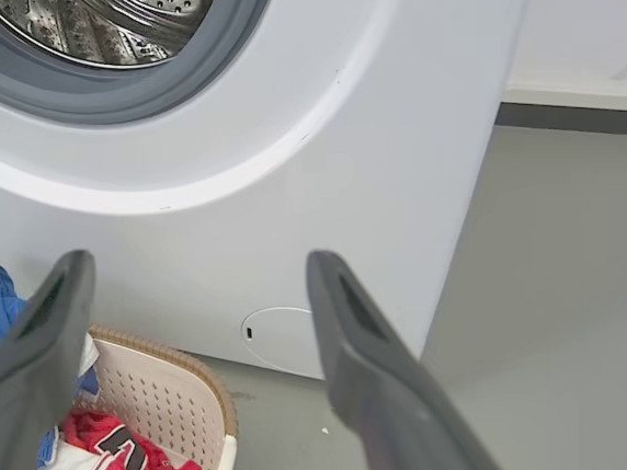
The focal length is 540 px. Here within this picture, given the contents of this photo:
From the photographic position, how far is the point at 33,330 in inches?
3.20

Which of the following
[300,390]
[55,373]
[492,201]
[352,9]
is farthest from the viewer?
[492,201]

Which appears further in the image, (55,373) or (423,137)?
(423,137)

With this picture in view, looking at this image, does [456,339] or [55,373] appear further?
[456,339]

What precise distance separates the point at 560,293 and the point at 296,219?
45.3 centimetres

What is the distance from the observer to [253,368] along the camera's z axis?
0.63m

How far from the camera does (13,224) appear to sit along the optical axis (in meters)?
0.49

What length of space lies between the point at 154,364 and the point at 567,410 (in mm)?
436

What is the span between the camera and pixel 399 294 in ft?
1.57

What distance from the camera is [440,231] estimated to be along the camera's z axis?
0.43 meters

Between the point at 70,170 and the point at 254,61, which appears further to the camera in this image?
the point at 70,170

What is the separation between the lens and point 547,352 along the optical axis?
682 millimetres

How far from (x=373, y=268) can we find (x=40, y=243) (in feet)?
1.06

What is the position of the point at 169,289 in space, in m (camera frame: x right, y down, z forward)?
(-0.142, 0.054, 0.522)

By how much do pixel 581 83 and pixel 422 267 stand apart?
66.2 cm

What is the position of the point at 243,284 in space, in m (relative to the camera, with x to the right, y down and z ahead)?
(-0.064, 0.045, 0.498)

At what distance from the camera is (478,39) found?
326 mm

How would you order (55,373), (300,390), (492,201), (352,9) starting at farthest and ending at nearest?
(492,201) > (300,390) > (352,9) > (55,373)

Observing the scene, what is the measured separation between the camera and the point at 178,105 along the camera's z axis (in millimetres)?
403

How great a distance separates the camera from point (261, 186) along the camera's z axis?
0.42 meters

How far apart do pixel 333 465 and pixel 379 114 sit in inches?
14.33

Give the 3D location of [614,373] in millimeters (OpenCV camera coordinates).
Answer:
(321, 151, 666)

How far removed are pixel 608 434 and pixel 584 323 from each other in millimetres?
144
